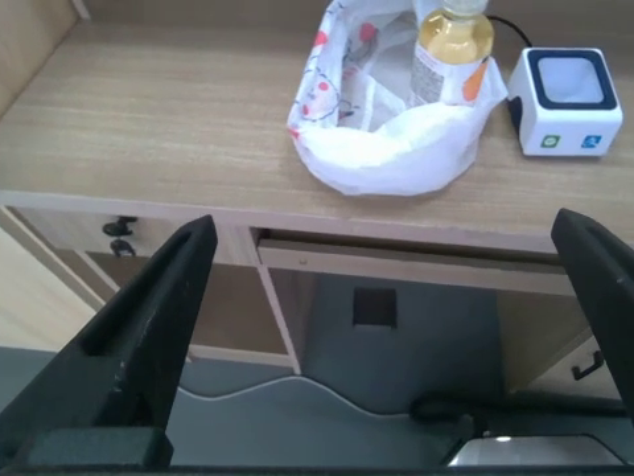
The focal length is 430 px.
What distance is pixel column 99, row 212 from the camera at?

489 millimeters

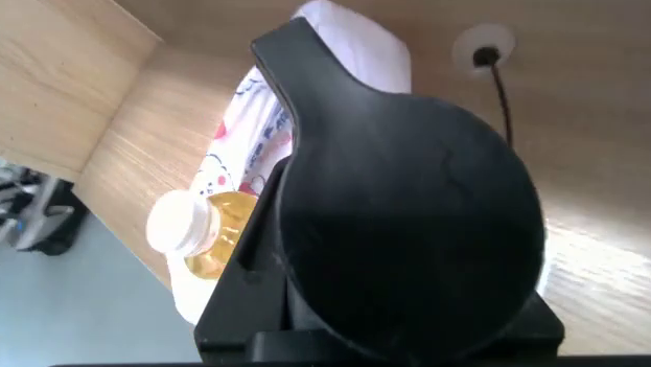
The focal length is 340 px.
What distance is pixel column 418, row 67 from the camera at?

374 millimeters

